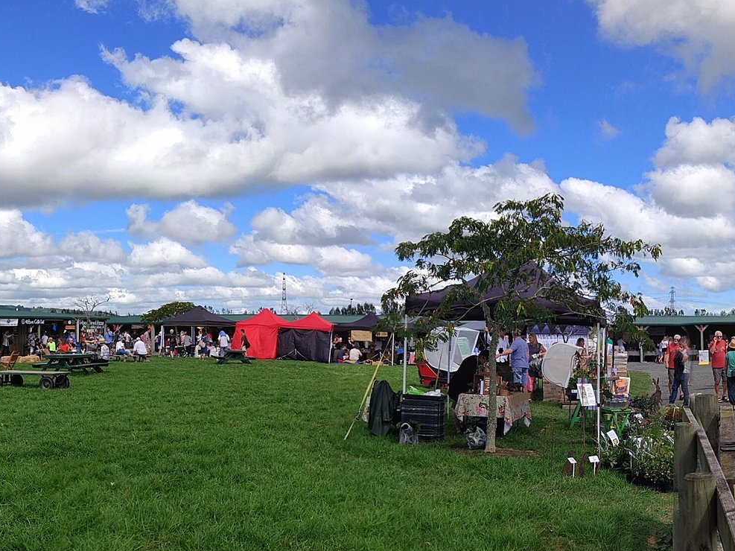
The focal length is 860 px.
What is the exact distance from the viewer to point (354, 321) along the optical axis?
147ft

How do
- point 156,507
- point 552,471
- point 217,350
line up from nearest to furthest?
point 156,507
point 552,471
point 217,350

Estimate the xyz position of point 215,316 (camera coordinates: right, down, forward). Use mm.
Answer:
(-8262, 2366, 48335)

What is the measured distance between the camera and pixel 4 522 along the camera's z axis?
6.97 metres

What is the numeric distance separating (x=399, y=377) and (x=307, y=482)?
16495 mm

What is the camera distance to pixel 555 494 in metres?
8.63

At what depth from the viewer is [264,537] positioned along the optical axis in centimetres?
658

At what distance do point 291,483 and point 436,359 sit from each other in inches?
232

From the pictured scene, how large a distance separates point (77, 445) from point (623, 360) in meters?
17.0

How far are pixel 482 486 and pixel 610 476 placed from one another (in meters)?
1.80

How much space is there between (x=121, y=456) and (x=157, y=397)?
745 centimetres

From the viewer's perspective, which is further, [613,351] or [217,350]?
[217,350]

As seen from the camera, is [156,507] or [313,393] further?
[313,393]

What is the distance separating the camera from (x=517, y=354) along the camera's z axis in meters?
17.9

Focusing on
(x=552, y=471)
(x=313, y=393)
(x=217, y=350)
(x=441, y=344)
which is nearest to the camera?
(x=552, y=471)

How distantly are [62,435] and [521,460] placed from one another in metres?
5.96

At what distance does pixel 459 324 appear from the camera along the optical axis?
13.0 m

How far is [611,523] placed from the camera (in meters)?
7.15

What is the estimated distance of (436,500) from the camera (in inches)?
312

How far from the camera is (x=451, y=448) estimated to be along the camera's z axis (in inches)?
458

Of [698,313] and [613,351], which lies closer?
[613,351]

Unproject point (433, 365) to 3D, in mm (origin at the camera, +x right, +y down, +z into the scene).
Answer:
(1110, 1489, 14031)

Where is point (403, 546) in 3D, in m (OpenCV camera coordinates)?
(0.29, 2.05, 6.36)
